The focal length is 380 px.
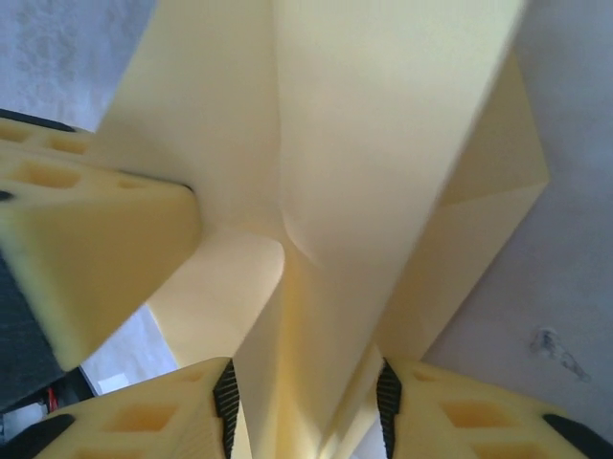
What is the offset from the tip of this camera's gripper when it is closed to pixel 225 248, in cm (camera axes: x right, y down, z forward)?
(-2.1, -3.2, 0.3)

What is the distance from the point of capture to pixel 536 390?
80 mm

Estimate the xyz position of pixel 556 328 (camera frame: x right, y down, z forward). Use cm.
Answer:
(5.1, 1.9, 7.6)

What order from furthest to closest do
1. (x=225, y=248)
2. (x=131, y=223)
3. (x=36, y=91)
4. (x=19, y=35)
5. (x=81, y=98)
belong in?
(x=19, y=35)
(x=36, y=91)
(x=81, y=98)
(x=225, y=248)
(x=131, y=223)

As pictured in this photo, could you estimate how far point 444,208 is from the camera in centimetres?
8.9

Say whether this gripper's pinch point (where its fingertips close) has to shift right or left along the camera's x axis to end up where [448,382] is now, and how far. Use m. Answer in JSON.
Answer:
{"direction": "right", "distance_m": 0.028}

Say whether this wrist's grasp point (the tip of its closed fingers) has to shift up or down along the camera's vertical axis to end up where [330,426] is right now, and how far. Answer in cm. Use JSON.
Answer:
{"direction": "down", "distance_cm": 2.0}

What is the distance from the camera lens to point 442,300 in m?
0.090

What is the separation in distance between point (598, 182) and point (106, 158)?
98 millimetres

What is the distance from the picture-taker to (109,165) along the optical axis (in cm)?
8.1

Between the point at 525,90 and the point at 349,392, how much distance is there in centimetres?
8.4

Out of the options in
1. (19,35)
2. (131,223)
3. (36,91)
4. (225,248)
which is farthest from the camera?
(19,35)

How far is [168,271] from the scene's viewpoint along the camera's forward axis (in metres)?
0.085

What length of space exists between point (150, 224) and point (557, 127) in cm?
8.3

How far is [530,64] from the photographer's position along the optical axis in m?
0.075

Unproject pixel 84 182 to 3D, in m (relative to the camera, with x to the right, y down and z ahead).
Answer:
(-0.042, -0.010, 0.071)

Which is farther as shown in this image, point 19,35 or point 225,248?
point 19,35

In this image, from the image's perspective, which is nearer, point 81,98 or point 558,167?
point 558,167

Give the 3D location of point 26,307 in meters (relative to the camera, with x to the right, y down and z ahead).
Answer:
(-0.047, 0.012, 0.062)

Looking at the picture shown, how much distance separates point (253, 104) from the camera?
88mm

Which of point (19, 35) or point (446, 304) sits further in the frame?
point (19, 35)

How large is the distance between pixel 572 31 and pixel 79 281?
0.101 m

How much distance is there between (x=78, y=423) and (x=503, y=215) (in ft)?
0.296

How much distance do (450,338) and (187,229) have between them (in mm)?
68

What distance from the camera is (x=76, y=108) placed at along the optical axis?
0.265m

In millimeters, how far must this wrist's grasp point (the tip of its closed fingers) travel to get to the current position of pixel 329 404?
17

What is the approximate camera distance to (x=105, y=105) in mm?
228
